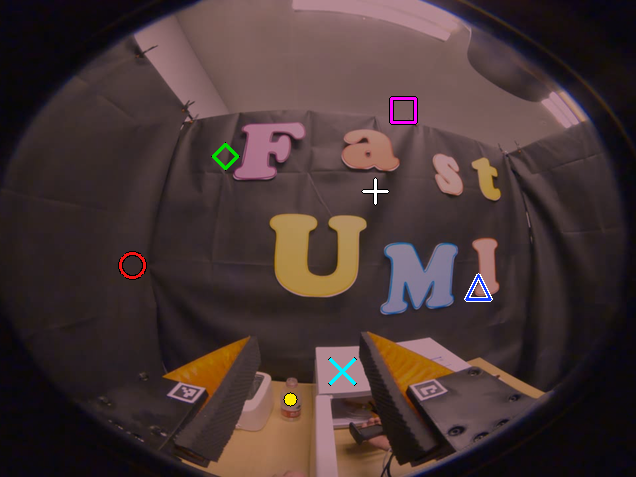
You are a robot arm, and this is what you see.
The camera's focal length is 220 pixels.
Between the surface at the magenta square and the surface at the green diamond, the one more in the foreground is the surface at the green diamond.
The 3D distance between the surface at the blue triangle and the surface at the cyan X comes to 77.3 cm.
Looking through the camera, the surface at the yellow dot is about 42.0 cm away.
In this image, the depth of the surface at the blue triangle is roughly 76.9 cm.
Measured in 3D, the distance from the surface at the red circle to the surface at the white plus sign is 101.7 cm.
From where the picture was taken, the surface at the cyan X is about 47.2 cm away.
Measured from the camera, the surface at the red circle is 55.2 cm away.
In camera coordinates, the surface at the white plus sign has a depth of 83.1 cm.
